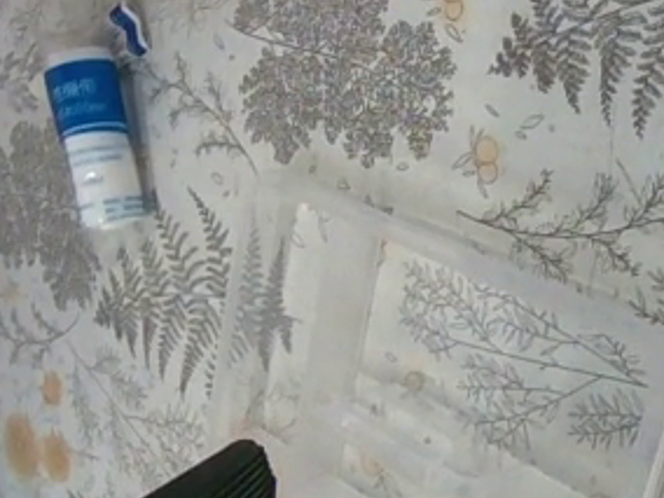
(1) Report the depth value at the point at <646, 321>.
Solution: 31.4 centimeters
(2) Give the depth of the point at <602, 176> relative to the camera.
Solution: 32.5 centimeters
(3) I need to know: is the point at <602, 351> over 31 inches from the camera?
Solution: no
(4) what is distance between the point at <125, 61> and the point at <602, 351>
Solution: 29.6 centimeters
